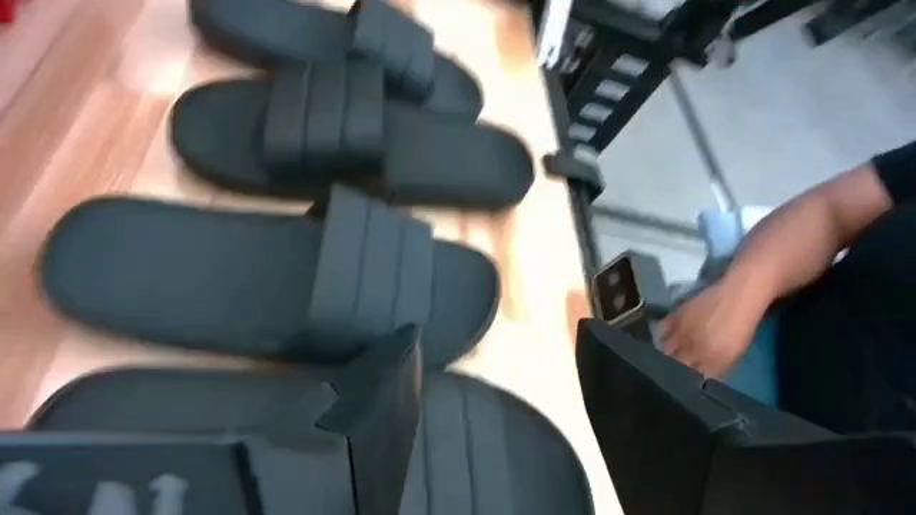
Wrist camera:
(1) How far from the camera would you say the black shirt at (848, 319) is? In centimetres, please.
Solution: 58.9 cm.
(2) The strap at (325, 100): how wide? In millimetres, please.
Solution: 73 mm.
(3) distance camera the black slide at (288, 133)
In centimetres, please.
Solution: 28.9 cm.
